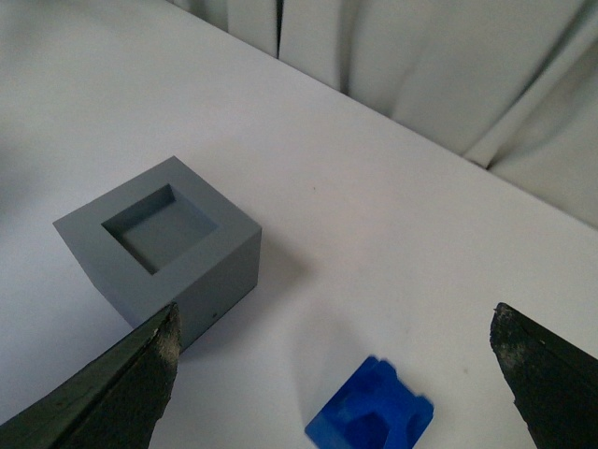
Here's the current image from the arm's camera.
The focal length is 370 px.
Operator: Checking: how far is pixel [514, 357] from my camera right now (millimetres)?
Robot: 90 millimetres.
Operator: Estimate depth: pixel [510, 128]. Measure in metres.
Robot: 0.378 metres.
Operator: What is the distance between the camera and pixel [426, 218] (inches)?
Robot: 15.2 inches.
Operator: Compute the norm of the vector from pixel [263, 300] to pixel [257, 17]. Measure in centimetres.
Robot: 42.0 centimetres.
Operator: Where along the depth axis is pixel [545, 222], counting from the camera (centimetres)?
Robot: 40.6 centimetres.
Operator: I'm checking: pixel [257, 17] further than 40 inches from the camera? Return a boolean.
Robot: False
